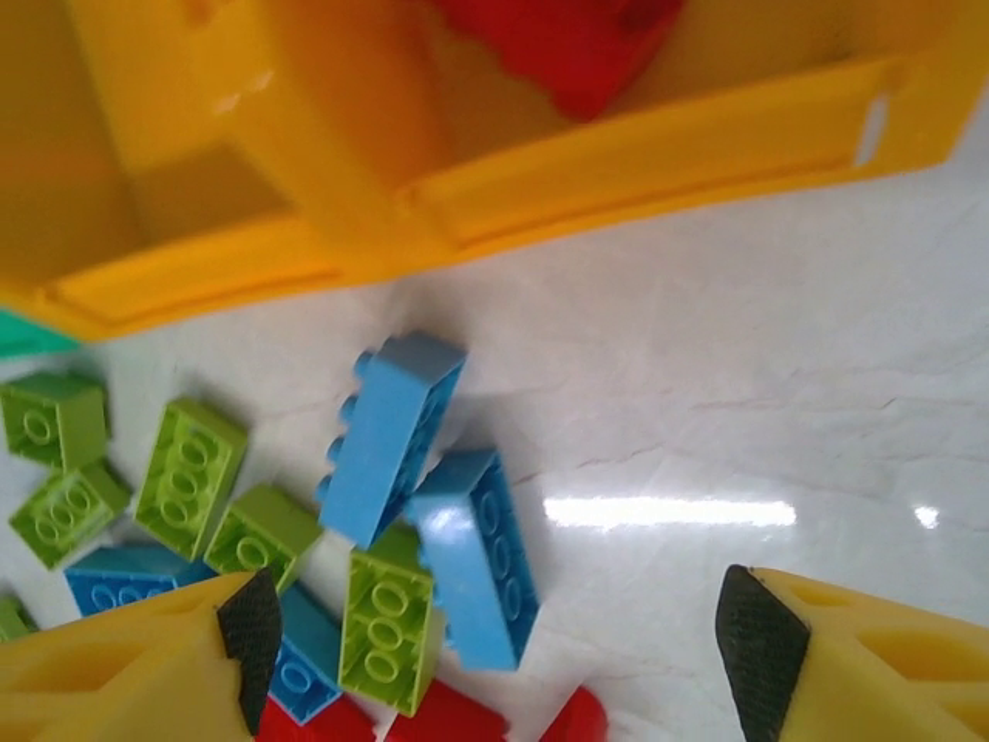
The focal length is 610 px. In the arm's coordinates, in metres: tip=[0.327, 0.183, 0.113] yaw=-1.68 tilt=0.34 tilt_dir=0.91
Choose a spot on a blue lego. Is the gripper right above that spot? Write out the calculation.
Blue lego: pixel (303, 688)
Where the gripper would land: (591, 397)
Gap right in the picture ~ -0.107 m
Gap up in the picture ~ -0.124 m
Picture right, in the arm's axes = (cos(yaw), sin(yaw)) = (cos(-1.68), sin(-1.68)) = (-0.109, -0.994)
Picture up, in the arm's axes = (-sin(yaw), cos(yaw)) = (0.994, -0.109)
Move = gap right * picture right + gap up * picture up = -0.107 * (-0.109, -0.994) + (-0.124) * (0.994, -0.109) = (-0.112, 0.120) m
Goal = tip + move = (0.327, 0.183) + (-0.112, 0.120) = (0.215, 0.303) m
Length of the move = sqrt((-0.112)**2 + 0.120**2) = 0.164 m
Lined up (within 0.02 m)? 0.164 >= 0.02, so no
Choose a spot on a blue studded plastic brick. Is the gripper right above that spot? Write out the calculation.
Blue studded plastic brick: pixel (396, 413)
Where the gripper would land: (591, 397)
Gap right in the picture ~ -0.050 m
Gap up in the picture ~ 0.001 m
Picture right, in the arm's axes = (cos(yaw), sin(yaw)) = (cos(-1.68), sin(-1.68)) = (-0.109, -0.994)
Picture up, in the arm's axes = (-sin(yaw), cos(yaw)) = (0.994, -0.109)
Move = gap right * picture right + gap up * picture up = -0.050 * (-0.109, -0.994) + 0.001 * (0.994, -0.109) = (0.006, 0.050) m
Goal = tip + move = (0.327, 0.183) + (0.006, 0.050) = (0.333, 0.233) m
Length of the move = sqrt(0.006**2 + 0.050**2) = 0.050 m
Lined up (within 0.02 m)? 0.050 >= 0.02, so no
